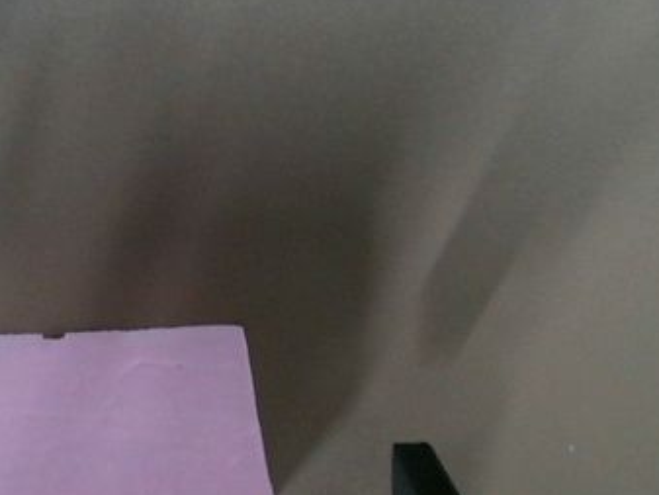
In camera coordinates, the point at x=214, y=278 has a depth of 15.7 cm.
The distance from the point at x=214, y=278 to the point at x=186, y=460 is 4.6 cm.
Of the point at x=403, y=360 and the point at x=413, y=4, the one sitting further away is the point at x=403, y=360.
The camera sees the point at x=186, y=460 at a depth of 12.0 cm.
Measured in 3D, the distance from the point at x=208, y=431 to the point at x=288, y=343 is 4.2 cm.
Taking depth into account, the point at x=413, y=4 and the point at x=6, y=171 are 8.5 cm apart.
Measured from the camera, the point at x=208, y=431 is 12.7 cm away.
